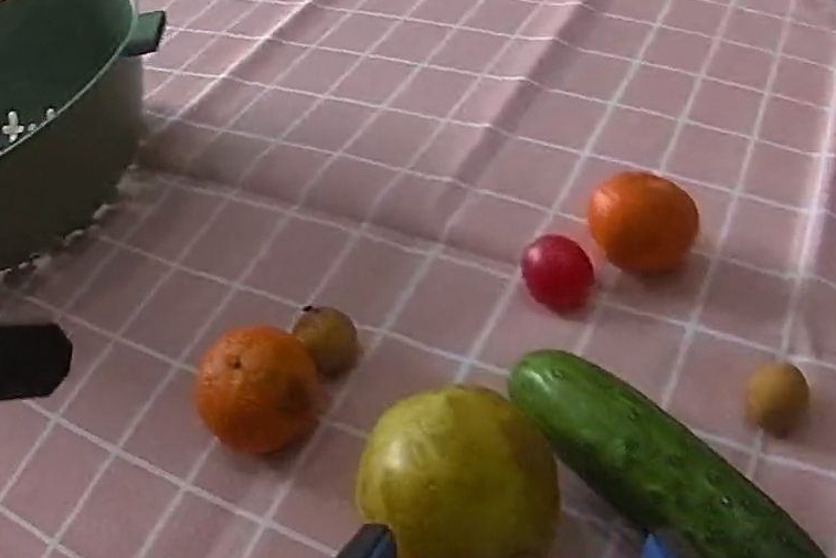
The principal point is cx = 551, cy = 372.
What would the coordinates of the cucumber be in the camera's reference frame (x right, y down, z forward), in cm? (2.6, 2.6, 26.8)
